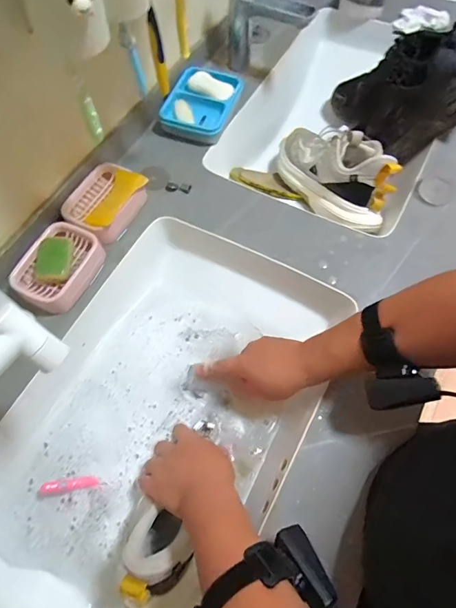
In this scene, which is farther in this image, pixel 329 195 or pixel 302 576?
pixel 329 195

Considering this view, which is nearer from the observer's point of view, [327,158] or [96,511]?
[96,511]

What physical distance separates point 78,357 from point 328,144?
1.764 ft

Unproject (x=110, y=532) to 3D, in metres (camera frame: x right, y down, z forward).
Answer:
(-0.150, 0.292, 0.490)

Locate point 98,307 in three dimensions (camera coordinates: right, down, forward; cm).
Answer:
(-20.1, 0.5, 59.5)

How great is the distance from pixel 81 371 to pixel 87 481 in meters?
0.152

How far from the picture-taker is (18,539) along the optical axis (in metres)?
0.479

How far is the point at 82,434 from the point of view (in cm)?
54.8

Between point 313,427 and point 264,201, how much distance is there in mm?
349

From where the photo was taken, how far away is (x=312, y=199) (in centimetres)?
69.7

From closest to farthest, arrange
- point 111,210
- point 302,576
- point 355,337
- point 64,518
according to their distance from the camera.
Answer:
point 302,576 < point 355,337 < point 64,518 < point 111,210

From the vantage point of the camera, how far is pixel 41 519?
0.496 metres

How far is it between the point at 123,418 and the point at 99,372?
0.079 metres

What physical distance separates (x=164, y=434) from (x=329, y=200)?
46.1 centimetres

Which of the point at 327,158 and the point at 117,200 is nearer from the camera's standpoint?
the point at 117,200

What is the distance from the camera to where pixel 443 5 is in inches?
35.12

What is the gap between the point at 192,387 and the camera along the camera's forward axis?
0.568 metres

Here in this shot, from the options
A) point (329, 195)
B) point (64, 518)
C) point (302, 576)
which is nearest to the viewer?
point (302, 576)

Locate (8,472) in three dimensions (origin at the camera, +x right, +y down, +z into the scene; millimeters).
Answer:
(-296, 226, 512)

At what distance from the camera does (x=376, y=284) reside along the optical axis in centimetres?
56.2

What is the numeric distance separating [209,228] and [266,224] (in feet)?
0.297

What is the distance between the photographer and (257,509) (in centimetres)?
48.9

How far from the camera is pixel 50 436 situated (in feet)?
1.780
